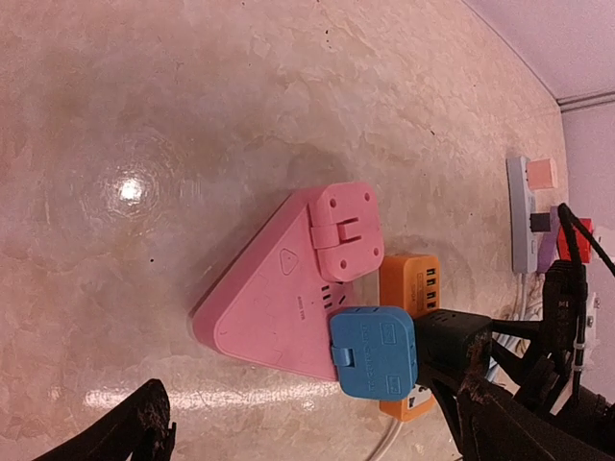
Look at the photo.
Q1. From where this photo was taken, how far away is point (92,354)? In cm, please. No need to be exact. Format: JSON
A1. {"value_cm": 18}

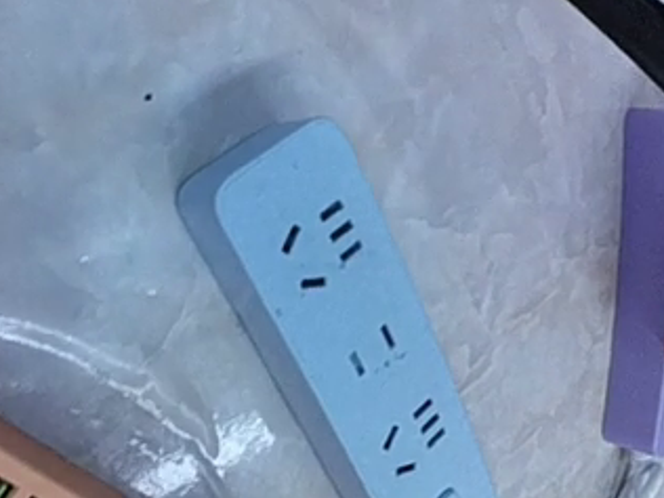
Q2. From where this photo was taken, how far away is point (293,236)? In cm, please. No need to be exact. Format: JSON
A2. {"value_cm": 19}

